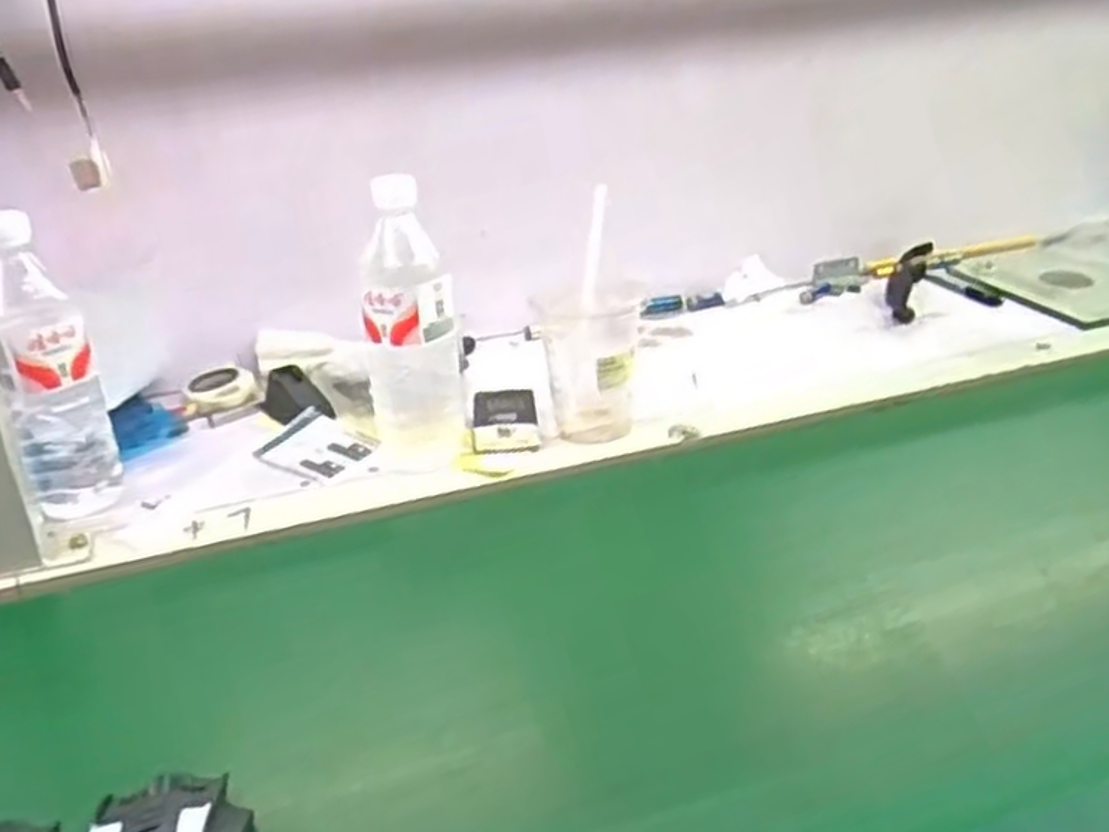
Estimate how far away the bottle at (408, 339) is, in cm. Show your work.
Edge pixels: (389, 173), (423, 468)
Actual span: about 23.4 cm
Span in the image = sqrt((423 - 389)^2 + (468 - 173)^2) = 297 px
Focal length: about 1020 px
Depth = focal length * actual span / span in the image = 1020 * 23.4 / 297 = 80.4 cm
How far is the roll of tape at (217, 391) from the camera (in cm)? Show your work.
Edge pixels: (185, 398), (256, 380)
Actual span: about 6.7 cm
Span in the image = sqrt((256 - 185)^2 + (398 - 380)^2) = 73 px
Depth = focal length * actual span / span in the image = 1020 * 6.7 / 73 = 93.6 cm
